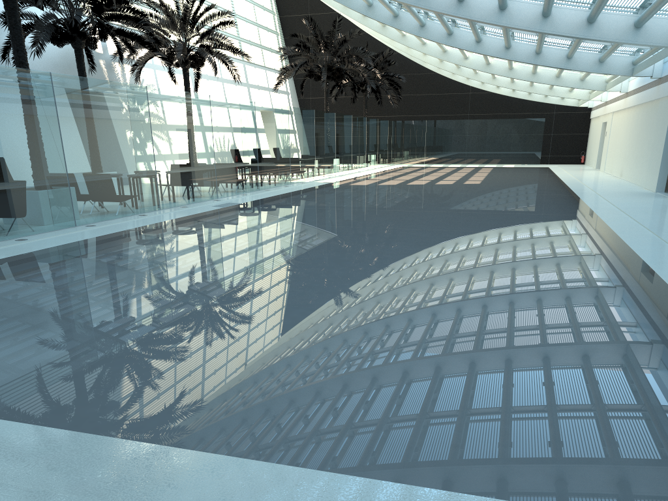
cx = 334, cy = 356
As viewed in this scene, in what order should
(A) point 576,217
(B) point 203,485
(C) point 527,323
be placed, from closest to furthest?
(B) point 203,485 < (C) point 527,323 < (A) point 576,217

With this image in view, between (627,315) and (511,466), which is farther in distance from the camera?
(627,315)

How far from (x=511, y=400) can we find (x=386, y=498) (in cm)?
137

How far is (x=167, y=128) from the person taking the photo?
1333 centimetres

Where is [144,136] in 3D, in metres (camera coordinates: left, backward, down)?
(4.17, -12.53, -4.84)

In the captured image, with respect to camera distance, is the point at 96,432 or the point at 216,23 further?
the point at 216,23

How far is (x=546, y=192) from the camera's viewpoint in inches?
684

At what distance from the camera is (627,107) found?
22644mm

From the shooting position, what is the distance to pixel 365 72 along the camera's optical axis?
1043 inches

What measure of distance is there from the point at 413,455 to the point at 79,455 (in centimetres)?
174

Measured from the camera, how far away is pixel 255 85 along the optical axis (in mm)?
32735

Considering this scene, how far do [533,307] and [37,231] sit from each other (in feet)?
28.1

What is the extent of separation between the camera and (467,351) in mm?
4403

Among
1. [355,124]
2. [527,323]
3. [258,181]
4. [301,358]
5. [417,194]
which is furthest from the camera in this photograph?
[355,124]

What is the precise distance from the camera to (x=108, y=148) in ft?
37.6

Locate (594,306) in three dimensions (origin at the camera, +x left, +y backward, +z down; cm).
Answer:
(-254, -555, -48)

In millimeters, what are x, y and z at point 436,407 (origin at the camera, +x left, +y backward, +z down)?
(-627, -3494, 314)

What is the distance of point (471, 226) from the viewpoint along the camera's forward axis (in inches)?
423

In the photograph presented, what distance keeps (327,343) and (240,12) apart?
111ft

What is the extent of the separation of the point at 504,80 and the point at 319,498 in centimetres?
3159

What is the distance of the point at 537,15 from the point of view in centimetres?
1259

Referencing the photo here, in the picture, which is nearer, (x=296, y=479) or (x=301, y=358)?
(x=296, y=479)

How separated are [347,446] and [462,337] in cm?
205
